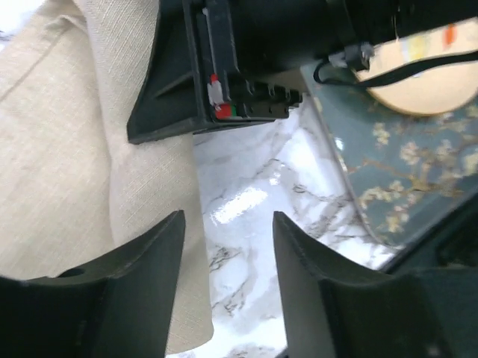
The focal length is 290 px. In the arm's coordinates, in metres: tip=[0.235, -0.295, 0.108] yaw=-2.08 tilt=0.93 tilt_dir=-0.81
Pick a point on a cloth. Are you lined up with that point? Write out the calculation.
Cloth: at (84, 190)
Going straight down, the gripper lands at: (199, 209)
Error right in the image ≈ -0.077 m
Error up in the image ≈ 0.013 m
Image right, in the arm's axes = (cos(yaw), sin(yaw)) = (cos(-2.08), sin(-2.08)) = (-0.487, -0.873)
Image up, in the arm's axes = (-sin(yaw), cos(yaw)) = (0.873, -0.487)
Move = error right × image right + error up × image up = -0.077 × (-0.487, -0.873) + 0.013 × (0.873, -0.487) = (0.049, 0.061) m
Goal = tip + move = (0.235, -0.295) + (0.049, 0.061) = (0.284, -0.234) m
Length of the move = √(0.049² + 0.061²) = 0.078 m
Lined up (within 0.02 m)? 0.078 ≥ 0.02, so no
